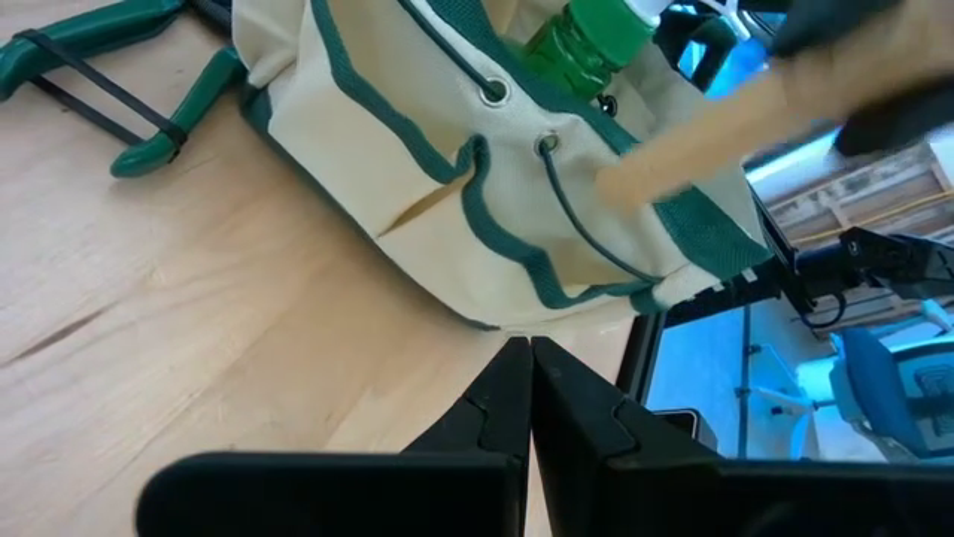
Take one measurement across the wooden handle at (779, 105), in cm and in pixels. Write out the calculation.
Physical size ~ 1.4 cm
Edges: (766, 74), (793, 137)
Size in the image = sqrt((793 - 766)**2 + (137 - 74)**2) = 69 px
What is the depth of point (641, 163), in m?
0.128
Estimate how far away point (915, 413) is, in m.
2.169
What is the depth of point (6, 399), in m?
0.136
